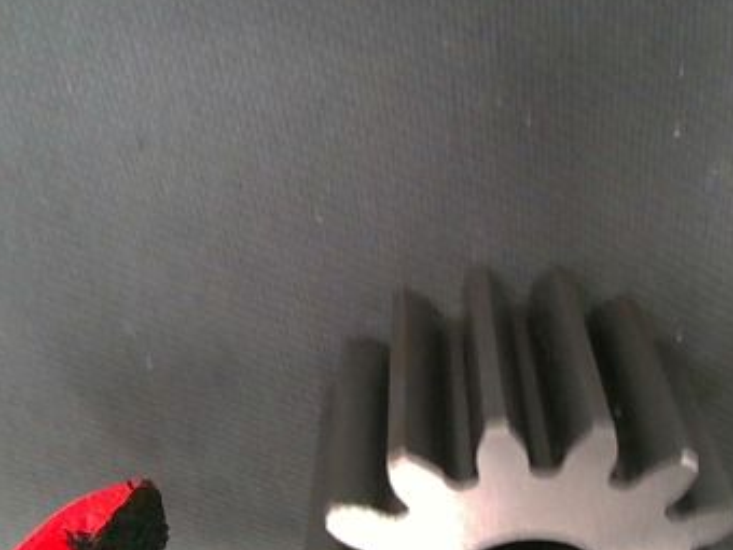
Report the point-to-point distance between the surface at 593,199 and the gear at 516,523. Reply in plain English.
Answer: Straight line: 1.3 in.
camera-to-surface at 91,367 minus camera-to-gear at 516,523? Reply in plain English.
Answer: By about 1.0 in.
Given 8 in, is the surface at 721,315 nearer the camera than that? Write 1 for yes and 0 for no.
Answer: 1
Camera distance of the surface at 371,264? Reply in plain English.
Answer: 3.4 in or so.
